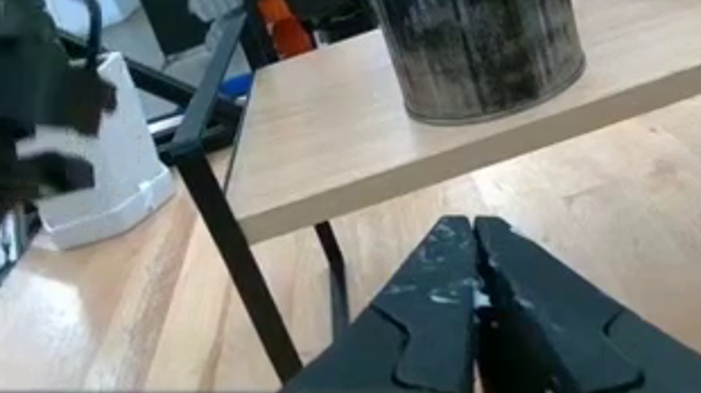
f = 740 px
**Question:** Relative to the camera, is pixel (75, 80) farther off than pixel (679, 166)? Answer yes or no.
**Answer:** No.

**Question:** How far does the camera sit from pixel (114, 138)? Answer in a sentence.
**Answer:** Its depth is about 669 millimeters.

**Question:** How far away from the viewer does pixel (197, 303) sit? Tell me briefly.
**Answer:** 530 millimeters from the camera.

**Question:** is pixel (550, 276) further away than 50 millimeters from cam
Answer yes or no.
**Answer:** Yes.

**Question:** Compute the norm of the vector from pixel (75, 80) to pixel (301, 281). Tell me briefly.
**Answer:** ~214 millimeters

**Question:** Could you figure out which of pixel (301, 281) and pixel (356, 105) is farther away? Answer in a sentence.
**Answer:** Pixel (301, 281) is the farther one.

**Question:** Can you measure pixel (114, 138) to pixel (197, 303)? Tell me briefly.
**Answer:** Close to 216 millimeters.

